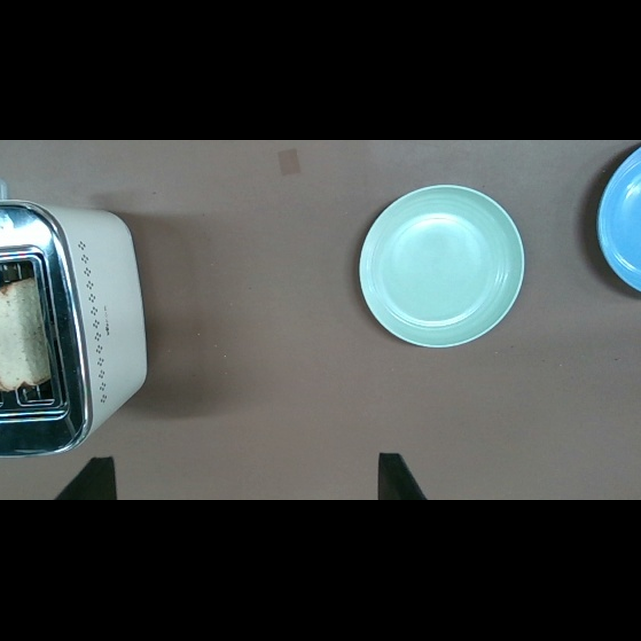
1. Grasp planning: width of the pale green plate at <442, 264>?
The breadth of the pale green plate at <442, 264> is about 20.2 centimetres.
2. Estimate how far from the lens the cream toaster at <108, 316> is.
Relative to the camera, the cream toaster at <108, 316> sits at a depth of 47.7 centimetres.
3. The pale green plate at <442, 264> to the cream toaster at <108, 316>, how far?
As the crow flies, the pale green plate at <442, 264> to the cream toaster at <108, 316> is 40.5 centimetres.
